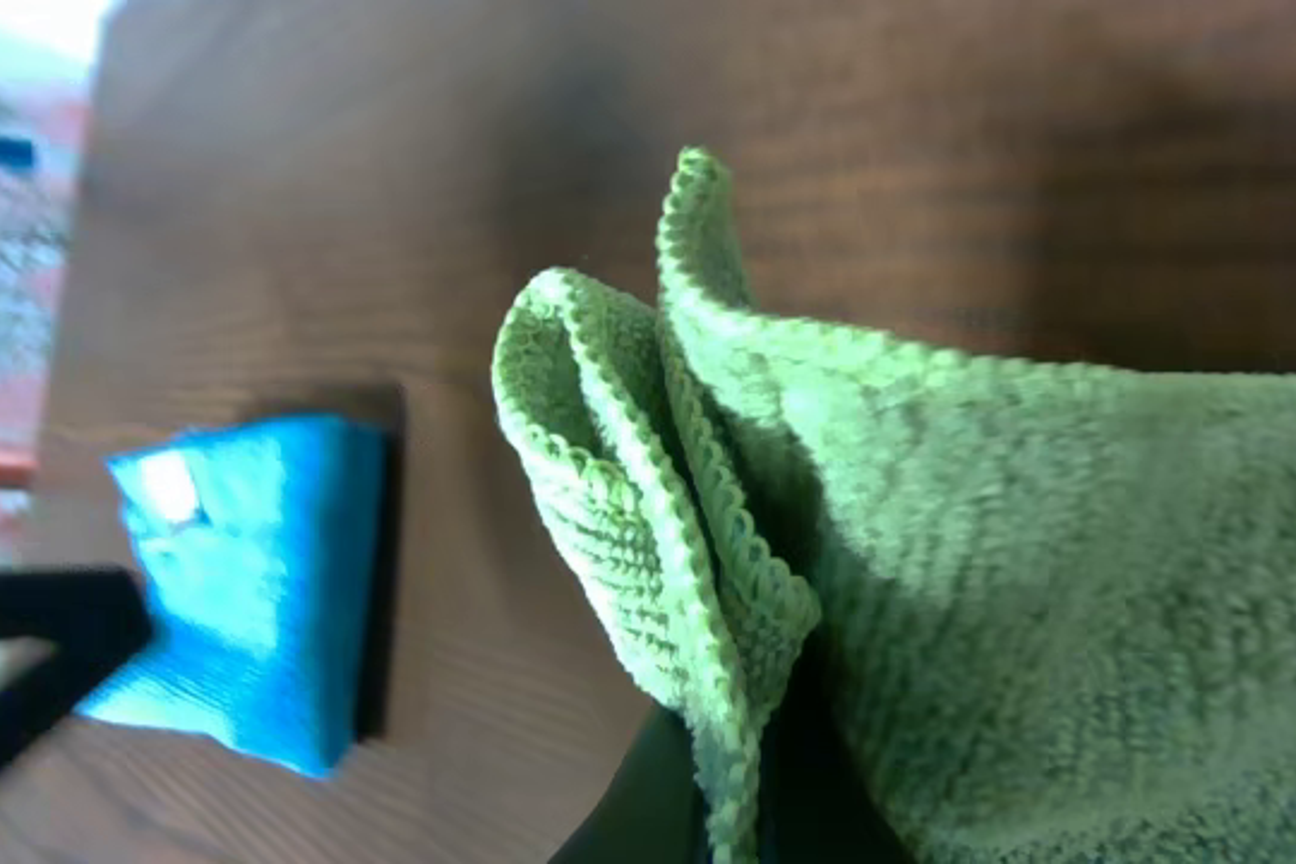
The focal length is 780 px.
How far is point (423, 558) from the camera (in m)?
0.27
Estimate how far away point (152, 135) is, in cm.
50.8
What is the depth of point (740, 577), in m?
0.08
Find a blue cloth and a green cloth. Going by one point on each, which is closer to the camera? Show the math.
Blue cloth: pixel (253, 495), depth ≈ 27.2 cm
Green cloth: pixel (1150, 577), depth ≈ 9.7 cm
Depths: 9.7 < 27.2
Closer: green cloth
